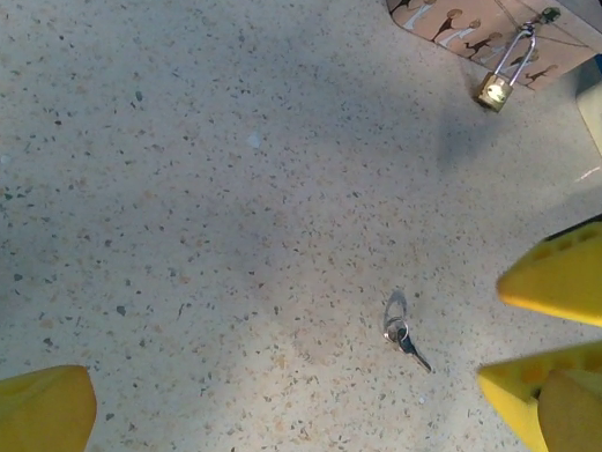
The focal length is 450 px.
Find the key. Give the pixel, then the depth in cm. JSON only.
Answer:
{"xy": [402, 332], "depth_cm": 26.4}

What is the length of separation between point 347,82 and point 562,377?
0.878 feet

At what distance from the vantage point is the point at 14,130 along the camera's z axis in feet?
0.60

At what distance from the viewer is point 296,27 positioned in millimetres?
307

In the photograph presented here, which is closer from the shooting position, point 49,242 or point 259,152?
point 49,242

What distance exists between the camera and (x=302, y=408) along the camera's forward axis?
212mm

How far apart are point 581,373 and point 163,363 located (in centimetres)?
15.2

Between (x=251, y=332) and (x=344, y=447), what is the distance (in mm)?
74

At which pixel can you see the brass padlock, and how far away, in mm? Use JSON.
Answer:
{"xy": [496, 91], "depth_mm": 408}

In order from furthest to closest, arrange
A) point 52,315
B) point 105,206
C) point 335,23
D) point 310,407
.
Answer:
point 335,23 → point 310,407 → point 105,206 → point 52,315

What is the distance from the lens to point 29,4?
0.678 ft

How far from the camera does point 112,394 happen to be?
0.561 ft

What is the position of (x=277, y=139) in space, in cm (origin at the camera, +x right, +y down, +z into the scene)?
(-1.3, -5.1, 26.3)

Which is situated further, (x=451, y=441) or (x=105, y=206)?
(x=451, y=441)

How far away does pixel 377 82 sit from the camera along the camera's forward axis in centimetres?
33.8

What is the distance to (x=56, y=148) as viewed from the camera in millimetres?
191

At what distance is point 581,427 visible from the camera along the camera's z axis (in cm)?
7.9

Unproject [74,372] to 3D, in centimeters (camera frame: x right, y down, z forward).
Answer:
(-4.4, 2.9, 8.8)

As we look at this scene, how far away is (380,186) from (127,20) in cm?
17.7

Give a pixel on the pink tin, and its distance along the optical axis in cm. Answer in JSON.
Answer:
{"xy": [482, 9], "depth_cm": 37.4}
